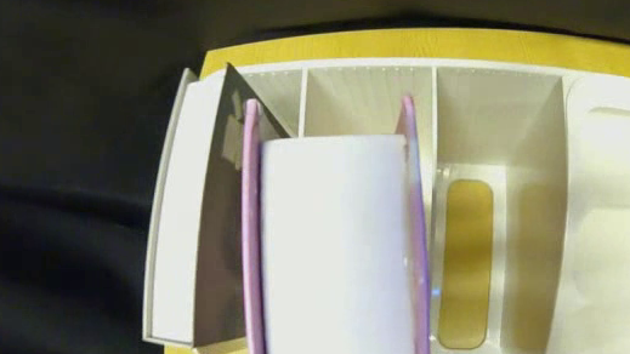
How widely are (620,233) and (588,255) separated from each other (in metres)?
0.029

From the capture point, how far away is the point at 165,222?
6.90 inches

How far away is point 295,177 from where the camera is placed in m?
0.089

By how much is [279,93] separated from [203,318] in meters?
0.179

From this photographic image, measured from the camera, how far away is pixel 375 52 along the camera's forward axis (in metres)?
0.443

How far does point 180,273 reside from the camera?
16.2cm

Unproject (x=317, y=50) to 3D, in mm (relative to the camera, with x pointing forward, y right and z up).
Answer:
(465, 0, 181)

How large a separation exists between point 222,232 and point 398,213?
11.8cm

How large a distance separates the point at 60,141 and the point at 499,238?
540 mm

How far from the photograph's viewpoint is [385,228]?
0.274 ft

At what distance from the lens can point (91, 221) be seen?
580mm

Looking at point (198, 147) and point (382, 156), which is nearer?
point (382, 156)

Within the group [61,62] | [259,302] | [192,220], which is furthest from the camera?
[61,62]

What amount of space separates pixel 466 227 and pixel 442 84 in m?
0.185

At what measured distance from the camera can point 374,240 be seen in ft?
0.272

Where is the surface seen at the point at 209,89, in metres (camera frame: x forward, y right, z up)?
(0.200, -0.057, 0.055)

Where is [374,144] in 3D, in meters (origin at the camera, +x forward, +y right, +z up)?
(0.089, 0.014, 0.009)

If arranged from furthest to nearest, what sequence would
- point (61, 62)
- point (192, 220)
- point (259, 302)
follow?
point (61, 62) → point (192, 220) → point (259, 302)

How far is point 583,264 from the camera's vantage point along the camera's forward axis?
7.42 inches

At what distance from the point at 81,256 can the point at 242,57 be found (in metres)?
0.443

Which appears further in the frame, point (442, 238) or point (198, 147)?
point (442, 238)

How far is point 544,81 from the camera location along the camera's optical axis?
21.1 centimetres
